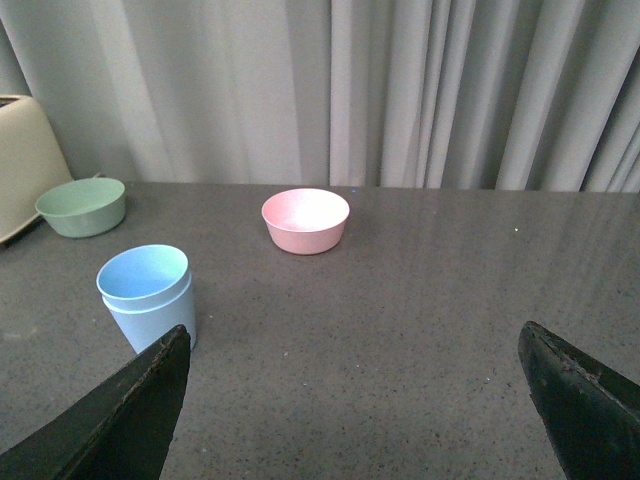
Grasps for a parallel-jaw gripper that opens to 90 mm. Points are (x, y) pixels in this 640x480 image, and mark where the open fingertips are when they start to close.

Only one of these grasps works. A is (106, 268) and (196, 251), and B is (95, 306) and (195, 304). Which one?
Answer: B

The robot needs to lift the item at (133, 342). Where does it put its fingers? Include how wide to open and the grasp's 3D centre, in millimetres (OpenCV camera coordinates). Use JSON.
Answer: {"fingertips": [[98, 310], [199, 279]], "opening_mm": 90, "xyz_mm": [-157, 46, 370]}

